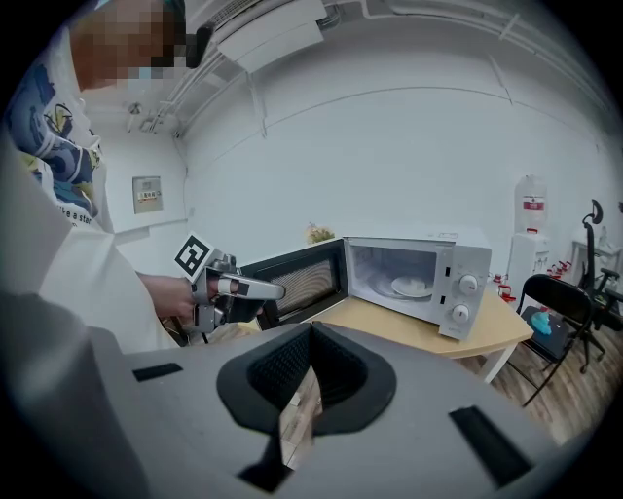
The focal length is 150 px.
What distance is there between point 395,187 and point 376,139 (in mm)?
421

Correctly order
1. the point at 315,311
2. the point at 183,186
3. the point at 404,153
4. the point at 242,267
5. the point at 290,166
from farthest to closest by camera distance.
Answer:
the point at 183,186, the point at 290,166, the point at 404,153, the point at 315,311, the point at 242,267

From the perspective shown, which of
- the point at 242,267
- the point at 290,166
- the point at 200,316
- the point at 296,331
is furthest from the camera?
the point at 290,166

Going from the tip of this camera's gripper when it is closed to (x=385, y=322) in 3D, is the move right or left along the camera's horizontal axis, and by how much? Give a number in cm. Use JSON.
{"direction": "right", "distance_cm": 23.2}

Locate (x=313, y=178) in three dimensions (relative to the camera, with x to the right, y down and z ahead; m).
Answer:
(0.012, -0.602, 1.189)

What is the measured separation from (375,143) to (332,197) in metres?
0.562

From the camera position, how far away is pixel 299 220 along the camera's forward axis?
4.271 feet

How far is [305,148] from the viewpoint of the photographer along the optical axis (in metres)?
1.166

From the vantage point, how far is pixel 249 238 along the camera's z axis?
154.9 cm

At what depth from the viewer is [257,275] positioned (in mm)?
371

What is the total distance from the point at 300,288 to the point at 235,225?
1.494 m

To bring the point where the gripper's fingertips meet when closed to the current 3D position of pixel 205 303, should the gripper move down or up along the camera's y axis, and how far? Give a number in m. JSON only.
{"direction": "down", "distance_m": 0.030}

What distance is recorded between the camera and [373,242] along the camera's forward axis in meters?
0.428

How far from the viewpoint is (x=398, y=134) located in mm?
889

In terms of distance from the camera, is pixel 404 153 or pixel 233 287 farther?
pixel 404 153

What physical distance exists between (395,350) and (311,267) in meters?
0.404

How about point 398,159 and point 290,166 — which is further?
point 290,166

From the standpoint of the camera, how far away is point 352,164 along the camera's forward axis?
1059mm

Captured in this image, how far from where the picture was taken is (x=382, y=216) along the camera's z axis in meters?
1.057

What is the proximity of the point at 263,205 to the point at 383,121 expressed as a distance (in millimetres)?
1323

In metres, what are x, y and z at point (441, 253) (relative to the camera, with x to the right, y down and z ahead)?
(0.305, 0.011, 0.283)

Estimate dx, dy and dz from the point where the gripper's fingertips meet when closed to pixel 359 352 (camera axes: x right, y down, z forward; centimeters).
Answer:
(3.2, 0.1, -4.1)

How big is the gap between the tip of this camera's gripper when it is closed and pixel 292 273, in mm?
331

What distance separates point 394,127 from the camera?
88.5 centimetres

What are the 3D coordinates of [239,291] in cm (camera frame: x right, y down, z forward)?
(-11.0, 6.5, 20.6)

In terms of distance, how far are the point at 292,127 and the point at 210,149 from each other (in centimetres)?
132.7

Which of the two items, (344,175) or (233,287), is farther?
(344,175)
